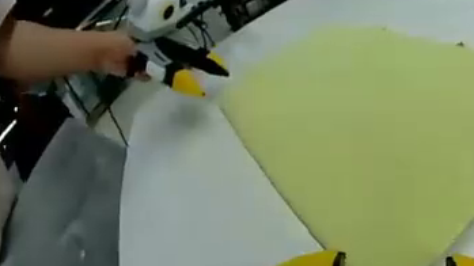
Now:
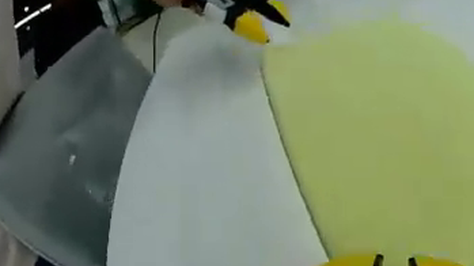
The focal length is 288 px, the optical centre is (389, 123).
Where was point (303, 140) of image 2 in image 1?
[267, 155]
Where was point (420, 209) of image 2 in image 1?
[378, 180]
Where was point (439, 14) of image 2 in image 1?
[370, 6]
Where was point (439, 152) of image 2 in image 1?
[386, 125]
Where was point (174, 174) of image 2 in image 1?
[168, 223]
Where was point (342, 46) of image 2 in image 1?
[287, 64]
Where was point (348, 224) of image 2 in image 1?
[318, 213]
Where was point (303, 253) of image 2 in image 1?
[285, 251]
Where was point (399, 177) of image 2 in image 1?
[354, 158]
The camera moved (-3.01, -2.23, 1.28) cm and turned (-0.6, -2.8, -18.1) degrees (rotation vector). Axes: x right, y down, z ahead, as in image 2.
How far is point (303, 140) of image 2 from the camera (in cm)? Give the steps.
Same point in image 1: (267, 155)
Lens distortion: too large to triangulate
Estimated depth ~ 24.3 cm
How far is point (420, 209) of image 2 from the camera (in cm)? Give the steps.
Same point in image 1: (378, 180)
Lens distortion: small
Without the rotation = (378, 180) rotated by (0.6, 2.8, 18.1) degrees = (375, 173)
Disparity in x = 375 - 420 = -45 px
Pixels from centre = 375 - 389 = -14 px
Depth = (focal length * move right - pixels from centre * move ahead) / disparity = (288 * (-3.01) - (-14) * 1.28) / (-45) = (-866.88 - (-17.92)) / (-45) = -848.96 / (-45) = 18.9 cm
